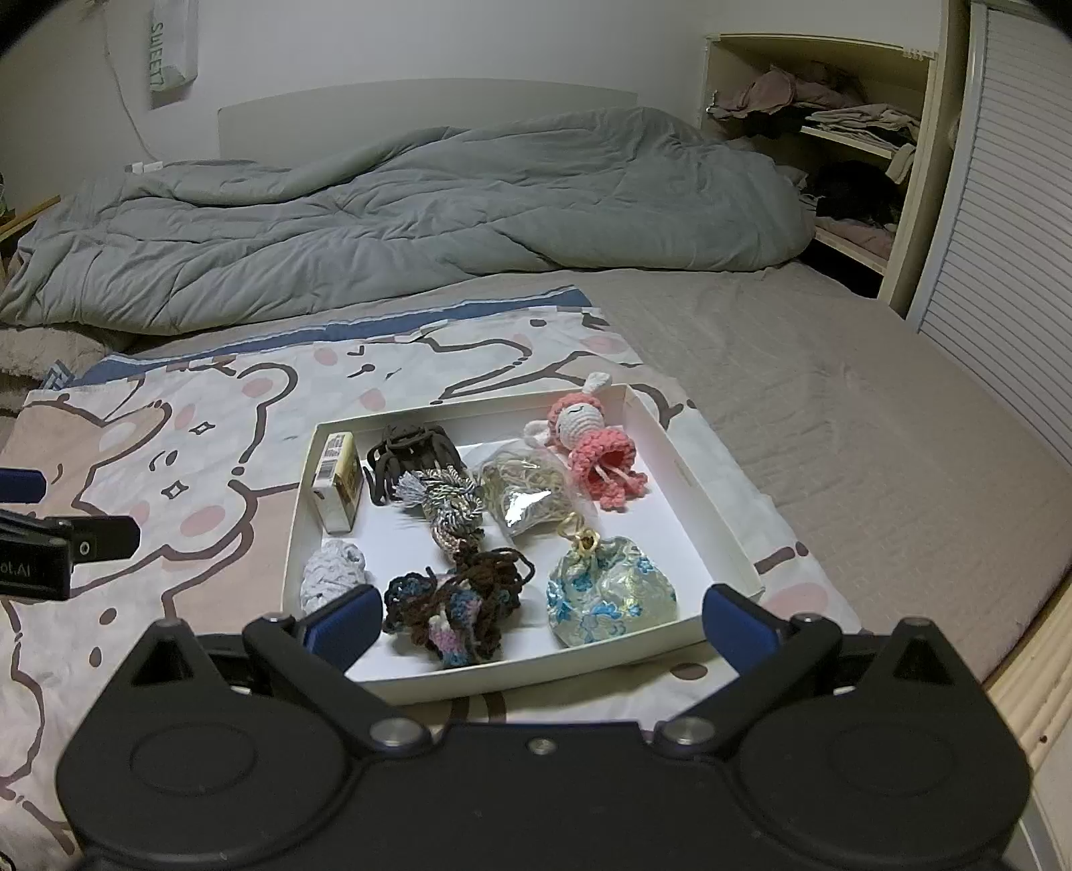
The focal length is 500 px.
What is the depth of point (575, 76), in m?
1.069
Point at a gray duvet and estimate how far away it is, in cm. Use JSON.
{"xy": [210, 243], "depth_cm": 71.0}
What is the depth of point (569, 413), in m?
0.449
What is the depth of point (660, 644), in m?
0.298
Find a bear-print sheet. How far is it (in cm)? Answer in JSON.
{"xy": [191, 449], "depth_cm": 45.9}
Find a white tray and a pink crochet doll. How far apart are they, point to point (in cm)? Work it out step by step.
White tray: pixel (675, 524), depth ≈ 41.5 cm
Pink crochet doll: pixel (601, 461), depth ≈ 42.1 cm
Difference across the image ≈ 8.4 cm
Depth difference = 42.1 - 41.5 = 0.6 cm
Total distance = sqrt(difference across the image^2 + depth difference^2) = sqrt(8.4^2 + 0.6^2) = 8.4 cm
